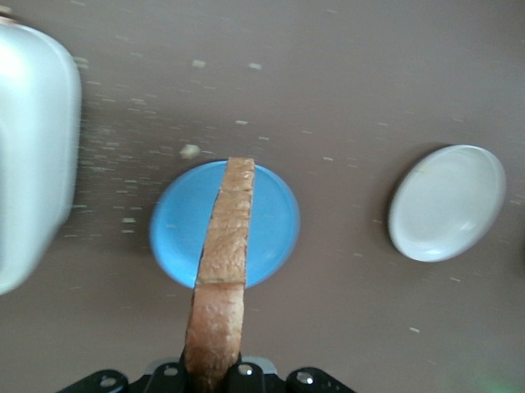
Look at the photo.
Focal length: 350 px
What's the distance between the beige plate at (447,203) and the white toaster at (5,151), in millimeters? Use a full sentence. Taking depth into account, the beige plate at (447,203) and the white toaster at (5,151) are 601 millimeters apart.
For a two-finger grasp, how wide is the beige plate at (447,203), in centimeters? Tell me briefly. In reality, the beige plate at (447,203) is 20 centimeters wide.
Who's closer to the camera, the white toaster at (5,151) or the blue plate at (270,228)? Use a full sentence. Between the white toaster at (5,151) and the blue plate at (270,228), the one more in the foreground is the white toaster.
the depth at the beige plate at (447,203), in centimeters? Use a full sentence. In camera coordinates, the beige plate at (447,203) has a depth of 57 centimeters.
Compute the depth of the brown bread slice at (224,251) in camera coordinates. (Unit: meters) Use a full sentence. The brown bread slice at (224,251) lies at roughly 0.14 meters from the camera.
